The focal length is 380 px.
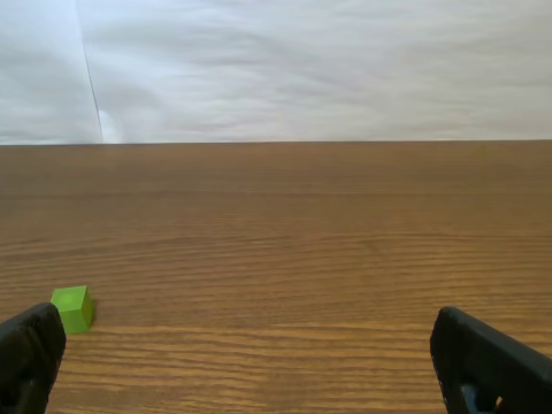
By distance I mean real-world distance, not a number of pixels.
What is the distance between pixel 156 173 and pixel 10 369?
475 mm

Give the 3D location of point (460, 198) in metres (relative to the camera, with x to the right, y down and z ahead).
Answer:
(0.234, -0.011, 0.496)

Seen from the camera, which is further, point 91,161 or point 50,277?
point 91,161

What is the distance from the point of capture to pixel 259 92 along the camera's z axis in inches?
23.03

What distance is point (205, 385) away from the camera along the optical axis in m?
0.261

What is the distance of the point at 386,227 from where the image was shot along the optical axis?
436 millimetres

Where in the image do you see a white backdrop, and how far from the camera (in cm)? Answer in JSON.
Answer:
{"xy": [340, 69], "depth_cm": 57.5}

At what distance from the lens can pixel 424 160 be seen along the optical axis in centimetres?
58.8

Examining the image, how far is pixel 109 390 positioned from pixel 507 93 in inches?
26.61

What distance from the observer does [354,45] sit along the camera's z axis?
55.8 centimetres

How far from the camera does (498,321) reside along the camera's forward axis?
0.326 meters

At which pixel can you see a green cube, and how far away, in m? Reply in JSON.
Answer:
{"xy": [73, 309], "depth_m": 0.280}

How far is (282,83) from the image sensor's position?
580mm

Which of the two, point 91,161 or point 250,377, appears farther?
point 91,161

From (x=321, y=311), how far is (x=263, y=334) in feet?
0.183

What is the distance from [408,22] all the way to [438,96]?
0.417 feet

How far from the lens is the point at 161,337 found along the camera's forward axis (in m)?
0.293

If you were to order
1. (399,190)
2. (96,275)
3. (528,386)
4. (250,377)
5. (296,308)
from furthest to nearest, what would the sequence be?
(399,190)
(96,275)
(296,308)
(250,377)
(528,386)

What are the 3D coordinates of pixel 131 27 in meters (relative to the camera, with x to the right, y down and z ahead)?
(-0.205, -0.255, 0.518)
